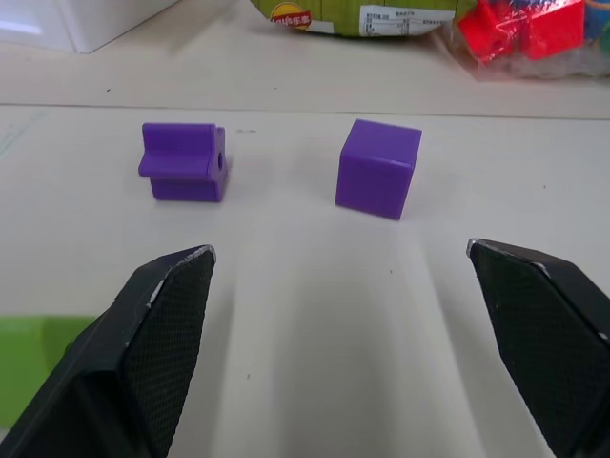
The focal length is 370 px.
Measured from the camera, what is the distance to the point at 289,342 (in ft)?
0.436

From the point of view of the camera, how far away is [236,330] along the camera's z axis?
13.5 cm

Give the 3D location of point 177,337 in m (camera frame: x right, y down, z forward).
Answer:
(-0.025, 0.022, 0.074)

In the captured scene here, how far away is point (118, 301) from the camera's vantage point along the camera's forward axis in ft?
0.223

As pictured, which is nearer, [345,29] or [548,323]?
[548,323]

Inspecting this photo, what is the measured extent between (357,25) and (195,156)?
0.233 m

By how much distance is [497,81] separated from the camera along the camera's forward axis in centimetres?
29.7

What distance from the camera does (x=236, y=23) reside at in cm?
38.5

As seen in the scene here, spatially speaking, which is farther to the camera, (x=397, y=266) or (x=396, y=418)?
(x=397, y=266)

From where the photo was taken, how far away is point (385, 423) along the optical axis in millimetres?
114

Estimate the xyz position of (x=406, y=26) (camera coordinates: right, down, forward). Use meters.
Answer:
(0.086, -0.168, 0.312)

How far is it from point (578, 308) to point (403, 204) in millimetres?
108

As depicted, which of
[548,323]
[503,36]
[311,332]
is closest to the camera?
[548,323]

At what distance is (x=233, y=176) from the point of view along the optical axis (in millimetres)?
197

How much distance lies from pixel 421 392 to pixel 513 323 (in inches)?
2.01

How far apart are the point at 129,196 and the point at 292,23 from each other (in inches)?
9.31

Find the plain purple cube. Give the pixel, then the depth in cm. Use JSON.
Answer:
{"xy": [378, 167], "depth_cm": 15.7}

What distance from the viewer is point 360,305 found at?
144mm
